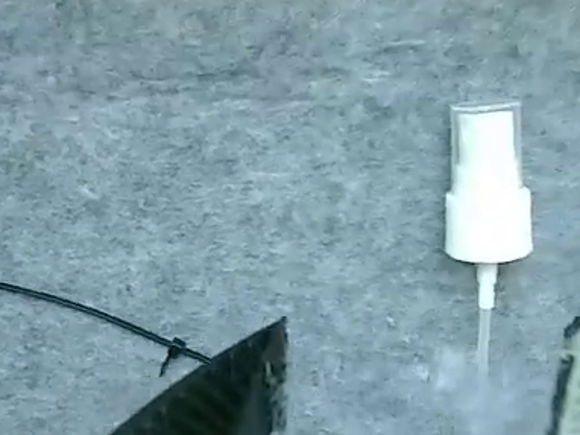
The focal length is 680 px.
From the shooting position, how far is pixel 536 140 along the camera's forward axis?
18.7 centimetres

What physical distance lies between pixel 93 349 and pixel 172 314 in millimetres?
31

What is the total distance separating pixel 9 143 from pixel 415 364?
0.140 meters

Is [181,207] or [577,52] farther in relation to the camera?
[181,207]

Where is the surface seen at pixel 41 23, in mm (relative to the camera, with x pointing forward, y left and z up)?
(195, 69, 54)

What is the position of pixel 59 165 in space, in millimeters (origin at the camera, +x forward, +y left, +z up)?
(207, 68, 15)

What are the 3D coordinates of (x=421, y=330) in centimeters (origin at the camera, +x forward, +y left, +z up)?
(20.9, -4.0, -3.5)

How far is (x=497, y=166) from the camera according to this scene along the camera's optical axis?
0.175 meters

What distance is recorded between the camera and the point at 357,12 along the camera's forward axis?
183 mm

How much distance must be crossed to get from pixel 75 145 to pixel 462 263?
11.9 centimetres

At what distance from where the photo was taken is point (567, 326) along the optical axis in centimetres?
20.3

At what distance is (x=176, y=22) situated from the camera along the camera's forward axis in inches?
7.47

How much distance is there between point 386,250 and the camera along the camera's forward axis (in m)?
0.202

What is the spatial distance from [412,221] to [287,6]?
0.069 m

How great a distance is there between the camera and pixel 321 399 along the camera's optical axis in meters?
0.221

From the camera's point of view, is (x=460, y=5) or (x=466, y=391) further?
(x=466, y=391)

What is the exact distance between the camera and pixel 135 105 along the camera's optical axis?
0.651 ft

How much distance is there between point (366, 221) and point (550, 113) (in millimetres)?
58

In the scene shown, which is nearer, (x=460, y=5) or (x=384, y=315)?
(x=460, y=5)

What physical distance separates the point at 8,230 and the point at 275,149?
0.088 meters

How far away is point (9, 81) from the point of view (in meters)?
0.201

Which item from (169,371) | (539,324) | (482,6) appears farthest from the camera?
(169,371)

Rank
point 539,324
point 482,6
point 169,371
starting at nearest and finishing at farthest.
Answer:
1. point 482,6
2. point 539,324
3. point 169,371
